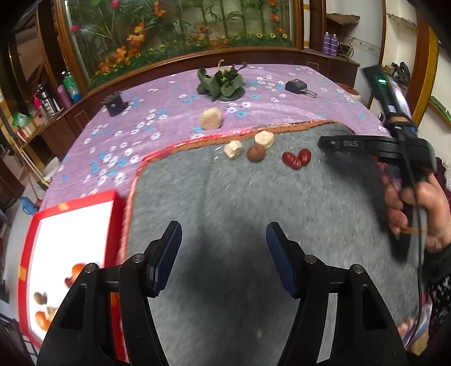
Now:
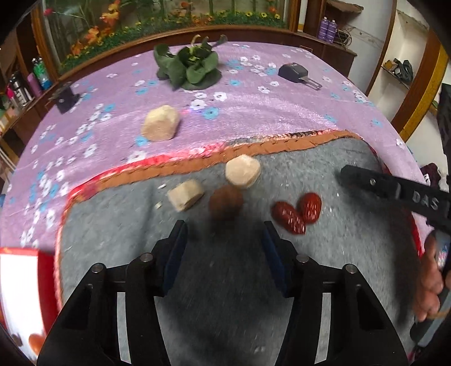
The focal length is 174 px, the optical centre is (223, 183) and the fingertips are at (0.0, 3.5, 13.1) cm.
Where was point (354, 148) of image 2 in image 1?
[336, 129]
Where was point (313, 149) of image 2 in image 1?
[306, 130]
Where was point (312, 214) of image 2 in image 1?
[306, 158]
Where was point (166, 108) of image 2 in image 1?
[215, 109]
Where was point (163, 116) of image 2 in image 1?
[214, 112]
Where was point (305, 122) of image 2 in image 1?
[303, 118]
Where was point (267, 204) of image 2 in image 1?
[279, 156]
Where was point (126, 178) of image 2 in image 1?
[193, 145]
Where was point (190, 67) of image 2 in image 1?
[223, 85]
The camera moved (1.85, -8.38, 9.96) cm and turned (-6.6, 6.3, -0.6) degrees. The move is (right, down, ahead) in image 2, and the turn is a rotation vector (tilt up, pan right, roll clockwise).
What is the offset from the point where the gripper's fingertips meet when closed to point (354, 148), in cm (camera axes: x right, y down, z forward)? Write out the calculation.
In image 1: (336, 129)
Lens distortion: significant, but it mostly cancels in the depth
With the camera's turn undone = (336, 129) rotated by (6.6, -6.3, 0.6) degrees = (315, 111)
Disparity in x = 315 - 354 = -39 px
Pixels from centre = 315 - 223 = 92 px
Depth = (focal length × move right - pixels from centre × move ahead) / disparity = (174 × 1.85 - 92 × 9.96) / (-39) = (321.9 - 916.32) / (-39) = -594.42 / (-39) = 15.2 cm
Right of the camera ≈ 14.8 cm
Down from the camera ≈ -4.0 cm
From the fingertips = (right, down, depth) - fingertips = (14.8, -4.0, 15.2) - (0.0, 3.5, 13.1) = (14.8, -7.5, 2.1) cm
Between the fingers? no
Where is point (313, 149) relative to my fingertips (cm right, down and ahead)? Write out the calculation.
In image 1: (306, 130)
Lens distortion: too large to triangulate
Depth ≈ 16.5 cm
Right of the camera ≈ 9.5 cm
Down from the camera ≈ -3.6 cm
From the fingertips = (right, down, depth) - fingertips = (9.5, -3.6, 16.5) - (0.0, 3.5, 13.1) = (9.5, -7.1, 3.4) cm
Between the fingers? no
